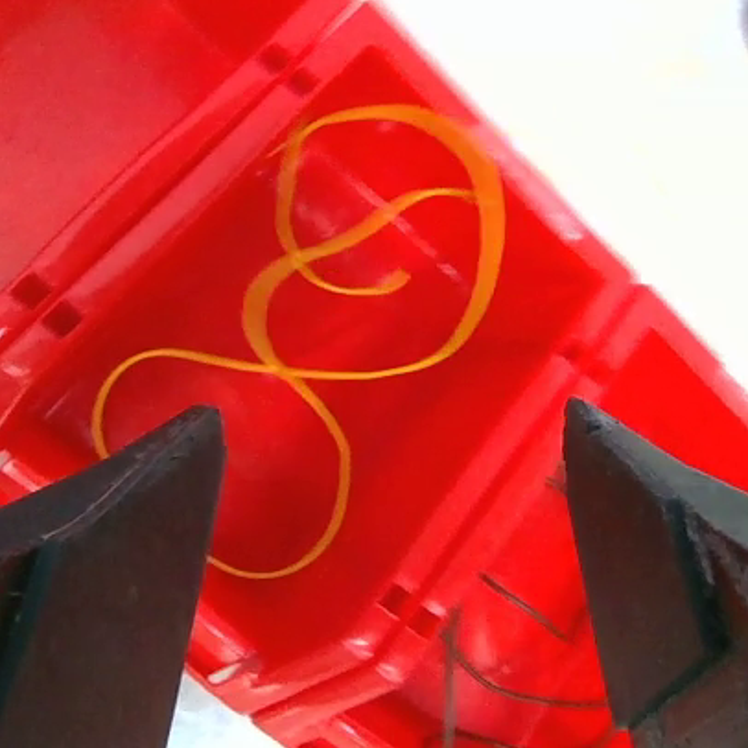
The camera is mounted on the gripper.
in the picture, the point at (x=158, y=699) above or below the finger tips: below
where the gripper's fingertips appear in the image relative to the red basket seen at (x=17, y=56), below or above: below
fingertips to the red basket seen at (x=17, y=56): 20 centimeters
